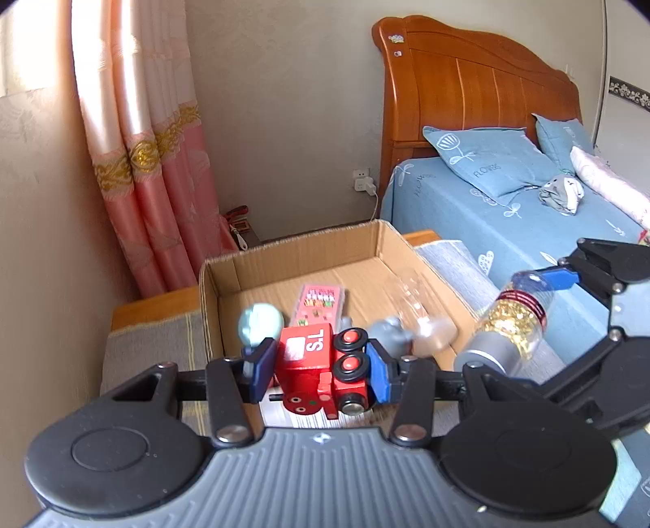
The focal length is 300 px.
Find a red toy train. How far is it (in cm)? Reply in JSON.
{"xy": [321, 369], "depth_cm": 12.7}
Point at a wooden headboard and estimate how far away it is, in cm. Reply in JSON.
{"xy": [447, 77], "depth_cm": 100.2}
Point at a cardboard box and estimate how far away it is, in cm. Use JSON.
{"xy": [360, 257], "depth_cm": 44.3}
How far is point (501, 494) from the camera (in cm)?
3.6
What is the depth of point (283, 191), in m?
1.256
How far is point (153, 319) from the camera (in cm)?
37.4
